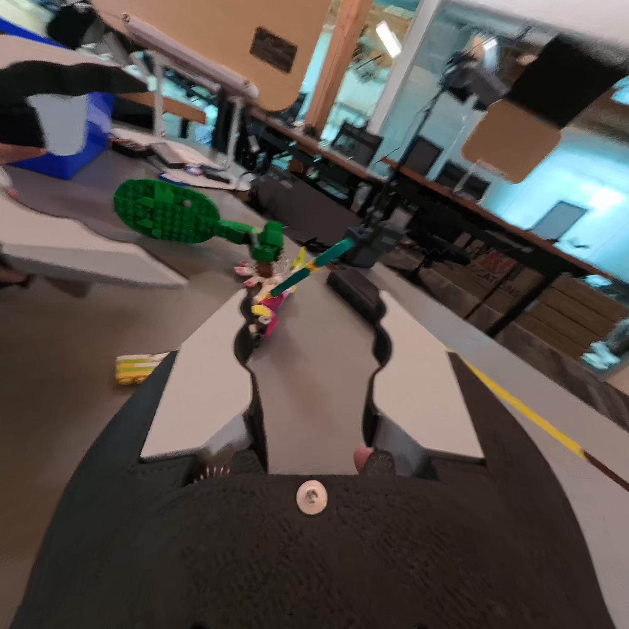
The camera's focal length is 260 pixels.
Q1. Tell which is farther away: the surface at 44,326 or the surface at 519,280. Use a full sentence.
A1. For the surface at 44,326 versus the surface at 519,280, the deeper object is the surface at 519,280.

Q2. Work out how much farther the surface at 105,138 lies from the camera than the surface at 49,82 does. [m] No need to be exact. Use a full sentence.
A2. In this image, the surface at 105,138 is behind the surface at 49,82 by roughly 0.25 meters.

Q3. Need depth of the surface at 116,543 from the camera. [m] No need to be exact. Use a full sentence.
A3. The surface at 116,543 appears at a camera distance of 0.05 meters.

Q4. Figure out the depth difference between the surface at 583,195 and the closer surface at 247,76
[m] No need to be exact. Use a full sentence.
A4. From the viewpoint, the surface at 583,195 is farther than the surface at 247,76 by approximately 2.23 meters.

